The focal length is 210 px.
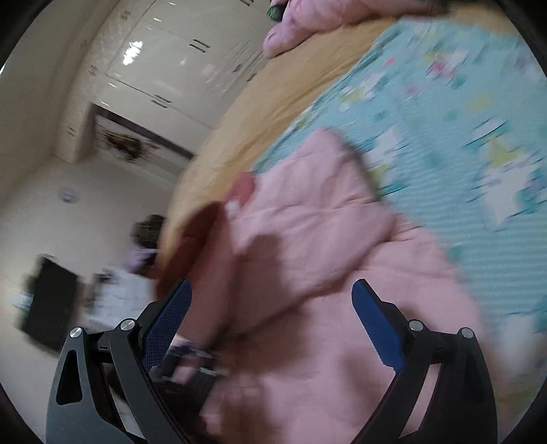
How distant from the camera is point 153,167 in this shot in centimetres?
284.1

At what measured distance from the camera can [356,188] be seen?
0.192 metres

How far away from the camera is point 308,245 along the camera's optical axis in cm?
20.5

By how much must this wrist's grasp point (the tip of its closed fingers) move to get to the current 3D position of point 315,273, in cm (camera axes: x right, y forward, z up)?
(3.9, 6.0, -0.9)

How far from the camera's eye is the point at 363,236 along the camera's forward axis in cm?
16.9

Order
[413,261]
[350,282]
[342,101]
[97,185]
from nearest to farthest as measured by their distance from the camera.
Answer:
[413,261] → [350,282] → [342,101] → [97,185]

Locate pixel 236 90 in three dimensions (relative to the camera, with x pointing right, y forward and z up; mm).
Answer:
(-423, 2068, 1565)

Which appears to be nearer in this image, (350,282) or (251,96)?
(350,282)

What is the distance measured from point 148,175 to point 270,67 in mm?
2760

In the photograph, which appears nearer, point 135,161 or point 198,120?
point 198,120

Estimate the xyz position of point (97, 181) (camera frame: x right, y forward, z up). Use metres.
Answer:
(-2.488, 2.169, 0.617)

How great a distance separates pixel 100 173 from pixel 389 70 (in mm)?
3481

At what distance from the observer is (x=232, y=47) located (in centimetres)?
169.8

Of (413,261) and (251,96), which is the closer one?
(413,261)

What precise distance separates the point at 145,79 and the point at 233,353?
107.24 inches

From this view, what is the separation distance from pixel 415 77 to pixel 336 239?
28.9cm

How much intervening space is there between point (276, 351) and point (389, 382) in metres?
0.133

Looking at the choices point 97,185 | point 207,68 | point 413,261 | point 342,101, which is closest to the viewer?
point 413,261

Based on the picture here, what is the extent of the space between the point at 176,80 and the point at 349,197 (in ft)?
8.403

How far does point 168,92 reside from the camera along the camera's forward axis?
185.7cm

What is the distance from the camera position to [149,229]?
81.77 inches

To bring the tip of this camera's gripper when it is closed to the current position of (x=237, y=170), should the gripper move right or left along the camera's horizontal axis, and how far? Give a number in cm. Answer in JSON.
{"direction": "left", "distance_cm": 10.1}

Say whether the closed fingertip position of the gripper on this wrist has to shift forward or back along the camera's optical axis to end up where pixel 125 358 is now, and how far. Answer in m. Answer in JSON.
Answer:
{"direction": "back", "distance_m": 0.084}

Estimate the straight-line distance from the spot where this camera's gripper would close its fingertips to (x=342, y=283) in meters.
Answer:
0.081

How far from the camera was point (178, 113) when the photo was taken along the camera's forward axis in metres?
2.071

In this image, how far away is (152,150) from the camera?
98.39 inches

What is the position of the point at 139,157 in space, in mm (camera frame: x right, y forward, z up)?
(-2012, 2615, 1023)
